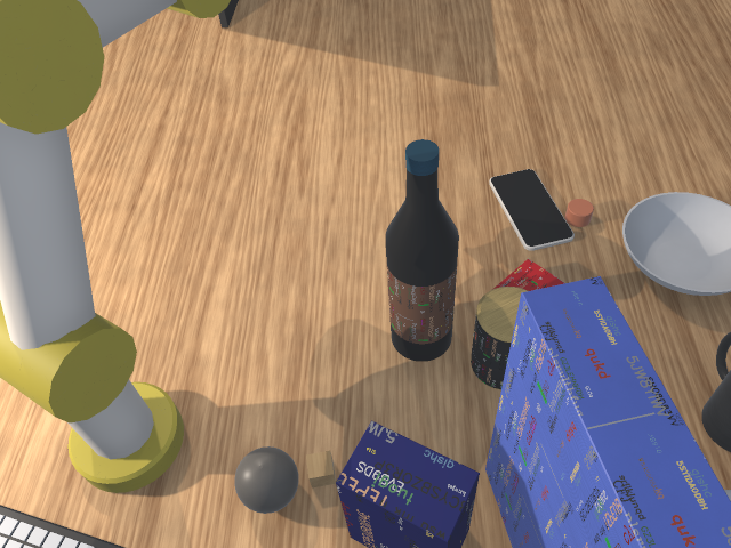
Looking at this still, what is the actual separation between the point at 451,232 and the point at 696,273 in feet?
1.291

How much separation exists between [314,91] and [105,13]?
2.227ft

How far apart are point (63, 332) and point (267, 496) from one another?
10.00 inches

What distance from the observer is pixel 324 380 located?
780 millimetres

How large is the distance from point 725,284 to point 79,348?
74.5 centimetres

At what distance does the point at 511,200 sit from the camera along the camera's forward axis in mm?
938

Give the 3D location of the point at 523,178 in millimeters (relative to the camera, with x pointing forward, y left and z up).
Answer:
(964, -236, 142)

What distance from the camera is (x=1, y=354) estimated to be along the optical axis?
0.555 metres

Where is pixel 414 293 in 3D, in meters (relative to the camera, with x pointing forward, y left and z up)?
(0.683, -0.052, -0.021)

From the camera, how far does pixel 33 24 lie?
0.398 meters

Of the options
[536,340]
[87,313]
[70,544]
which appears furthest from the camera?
[70,544]

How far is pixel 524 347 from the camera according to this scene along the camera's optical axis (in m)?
0.470

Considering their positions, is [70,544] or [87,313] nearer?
[87,313]

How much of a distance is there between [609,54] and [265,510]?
97.5 centimetres

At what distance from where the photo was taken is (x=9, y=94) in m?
0.402

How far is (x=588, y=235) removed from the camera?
35.32 inches

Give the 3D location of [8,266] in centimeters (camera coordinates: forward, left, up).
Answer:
(49.6, 27.8, 0.6)

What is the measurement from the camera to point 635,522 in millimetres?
351

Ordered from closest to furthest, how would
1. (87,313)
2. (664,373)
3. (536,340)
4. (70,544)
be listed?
(536,340) < (87,313) < (70,544) < (664,373)

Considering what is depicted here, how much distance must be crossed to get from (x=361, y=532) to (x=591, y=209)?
1.762 feet

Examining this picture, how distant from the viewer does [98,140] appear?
110.5 cm
